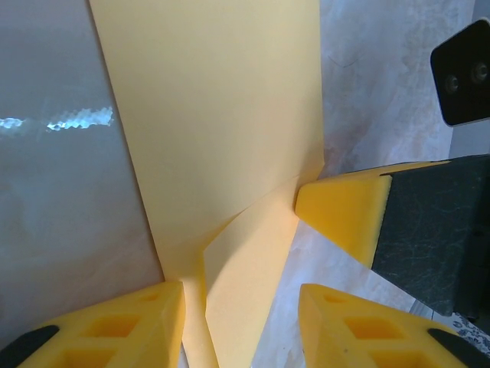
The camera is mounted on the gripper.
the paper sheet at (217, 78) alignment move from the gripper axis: 0.8 cm to the left, 6.1 cm up
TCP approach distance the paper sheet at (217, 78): 2.8 cm
